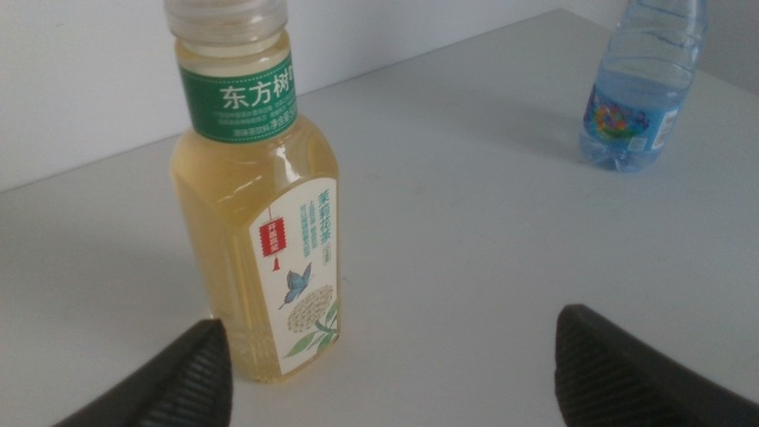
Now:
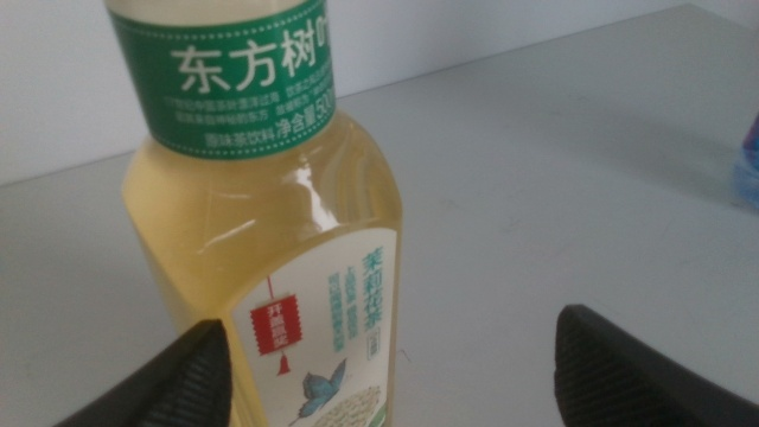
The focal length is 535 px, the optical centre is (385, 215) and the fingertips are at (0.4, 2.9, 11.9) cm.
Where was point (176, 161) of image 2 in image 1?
[211, 145]
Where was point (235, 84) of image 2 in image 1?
[251, 103]
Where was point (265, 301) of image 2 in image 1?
[267, 221]
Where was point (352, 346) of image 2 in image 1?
[314, 254]
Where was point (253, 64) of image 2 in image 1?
[260, 93]
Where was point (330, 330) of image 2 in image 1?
[301, 241]
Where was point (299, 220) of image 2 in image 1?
[280, 176]
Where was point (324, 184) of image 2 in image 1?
[292, 155]
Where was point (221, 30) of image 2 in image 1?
[245, 77]
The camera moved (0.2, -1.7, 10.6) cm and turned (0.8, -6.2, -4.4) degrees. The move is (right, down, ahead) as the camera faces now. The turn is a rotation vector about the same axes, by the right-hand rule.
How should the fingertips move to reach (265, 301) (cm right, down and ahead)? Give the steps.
Match in image 1: (267, 221)
Lens distortion: small
Without the rotation = (267, 221) rotated by (-0.8, 6.2, 4.4) degrees = (326, 222)
Disparity in y = 222 - 301 = -79 px
Pixels from centre = 222 - 215 = 7 px
Depth = (focal length * move down - pixels from centre * move ahead) / disparity = (535 * (-1.7) - 7 * 10.6) / (-79) = (-909.5 - 74.2) / (-79) = -983.7 / (-79) = 12.5 cm
Right of the camera = (x - centre x) * depth / focal length = (265 - 385) * 12.5 / 535 = -2.8 cm
Down from the camera = (y - centre y) * depth / focal length = (301 - 215) * 12.5 / 535 = 2.0 cm
Offset = (right, down, depth) - fingertips = (-2.8, 2.0, 12.5) - (0.4, 2.9, 11.9) = (-3.2, -0.9, 0.6) cm
Between the fingers? maybe
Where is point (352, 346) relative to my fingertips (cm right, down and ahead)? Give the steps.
Match in image 1: (314, 254)
Lens distortion: small
Without the rotation = (314, 254) rotated by (-0.8, 6.2, 4.4) degrees = (369, 258)
Disparity in y = 258 - 346 = -88 px
Pixels from centre = 258 - 215 = 43 px
Depth = (focal length * move down - pixels from centre * move ahead) / disparity = (535 * (-1.7) - 43 * 10.6) / (-88) = (-909.5 - 455.8) / (-88) = -1365.3 / (-88) = 15.5 cm
Right of the camera = (x - centre x) * depth / focal length = (352 - 385) * 15.5 / 535 = -1.0 cm
Down from the camera = (y - centre y) * depth / focal length = (346 - 215) * 15.5 / 535 = 3.8 cm
Offset = (right, down, depth) - fingertips = (-1.0, 3.8, 15.5) - (0.4, 2.9, 11.9) = (-1.4, 0.9, 3.6) cm
Between the fingers? no
